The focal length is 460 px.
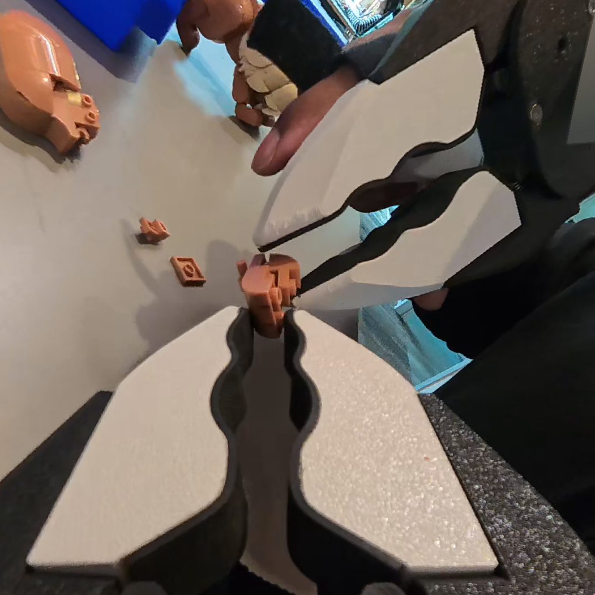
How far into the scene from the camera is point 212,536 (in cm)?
6.4

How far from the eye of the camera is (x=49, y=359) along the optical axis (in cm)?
15.2

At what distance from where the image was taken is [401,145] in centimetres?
14.8

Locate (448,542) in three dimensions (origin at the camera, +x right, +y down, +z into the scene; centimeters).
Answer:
(2.2, 3.6, 6.3)

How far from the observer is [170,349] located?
0.105m

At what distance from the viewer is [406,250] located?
0.153 metres

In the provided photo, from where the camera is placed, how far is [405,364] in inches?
116.69

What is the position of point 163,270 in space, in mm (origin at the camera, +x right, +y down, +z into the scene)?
(-69, -11, 230)

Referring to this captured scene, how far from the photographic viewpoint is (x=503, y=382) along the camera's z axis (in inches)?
11.07

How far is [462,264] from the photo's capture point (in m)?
0.165

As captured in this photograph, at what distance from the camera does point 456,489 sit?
72 millimetres
